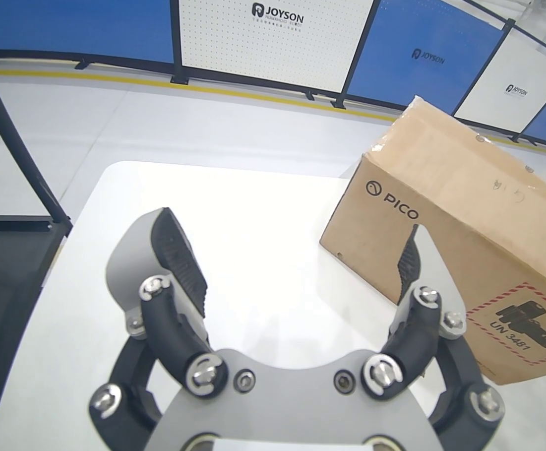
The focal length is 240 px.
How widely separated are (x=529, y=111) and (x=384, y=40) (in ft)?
8.09

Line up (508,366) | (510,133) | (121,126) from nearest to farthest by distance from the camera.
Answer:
(508,366)
(121,126)
(510,133)

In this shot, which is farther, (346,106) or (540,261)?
(346,106)

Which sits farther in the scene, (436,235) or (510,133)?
(510,133)

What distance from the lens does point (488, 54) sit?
1996 millimetres

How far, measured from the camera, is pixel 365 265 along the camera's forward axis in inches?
12.46

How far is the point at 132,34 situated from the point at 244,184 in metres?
2.10

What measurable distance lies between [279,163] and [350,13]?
144.9 cm

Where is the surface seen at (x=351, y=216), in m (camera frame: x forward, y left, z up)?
(0.289, -0.099, 0.011)

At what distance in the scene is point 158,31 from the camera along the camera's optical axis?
1.69 metres

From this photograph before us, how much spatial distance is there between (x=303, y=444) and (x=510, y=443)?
1.251 feet

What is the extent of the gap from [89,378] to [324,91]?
8.406 feet

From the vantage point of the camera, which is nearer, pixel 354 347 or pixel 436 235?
pixel 436 235

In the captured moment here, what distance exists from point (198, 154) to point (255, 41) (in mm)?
1179

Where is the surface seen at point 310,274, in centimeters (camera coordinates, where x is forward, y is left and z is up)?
(33.0, -5.2, -6.8)

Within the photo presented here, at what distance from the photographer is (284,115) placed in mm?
1964

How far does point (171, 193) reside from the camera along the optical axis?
38.0 centimetres

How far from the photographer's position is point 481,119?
101.95 inches

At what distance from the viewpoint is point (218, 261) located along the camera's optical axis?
32.1 cm

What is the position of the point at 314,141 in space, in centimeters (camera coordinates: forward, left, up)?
(178.8, -32.3, 65.4)

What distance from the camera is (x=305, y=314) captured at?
0.29 m

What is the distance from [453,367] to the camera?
6.6 centimetres

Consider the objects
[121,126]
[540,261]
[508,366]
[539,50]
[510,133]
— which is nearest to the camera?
[540,261]
